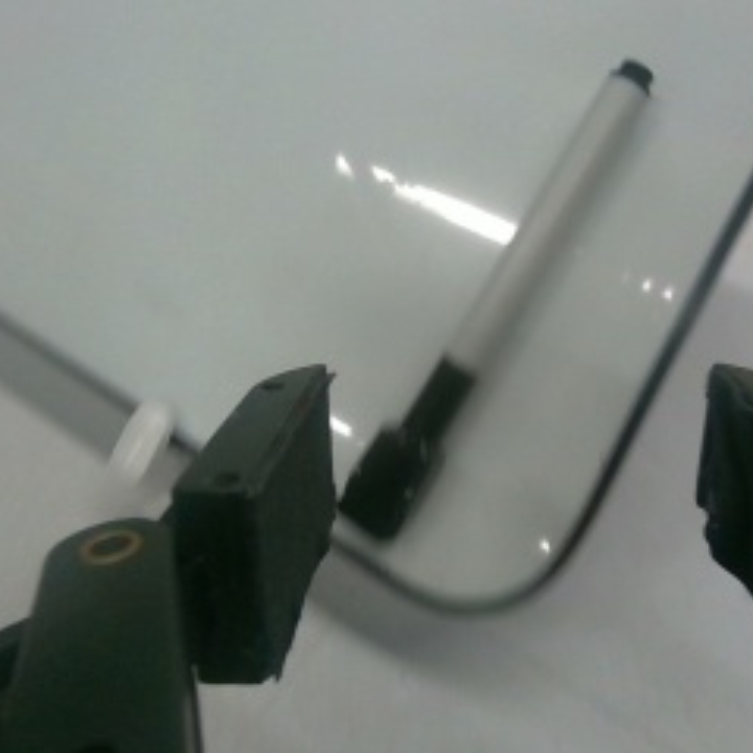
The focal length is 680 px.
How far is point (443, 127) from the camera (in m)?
0.169
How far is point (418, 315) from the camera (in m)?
0.166
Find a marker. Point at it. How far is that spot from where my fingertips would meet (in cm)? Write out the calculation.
Where the fingertips would meet: at (510, 415), depth ≈ 11.2 cm
Marker: at (400, 459), depth ≈ 15.6 cm
Ahead = object depth - fingertip depth = 15.6 - 11.2 = 4.4 cm
Right of the fingertips ≈ -2.2 cm
Down from the fingertips ≈ 1.3 cm
Distance = √(ahead² + right² + down²) = √(4.4² + (-2.2)² + 1.3²) = 5.1 cm
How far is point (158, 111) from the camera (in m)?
0.195
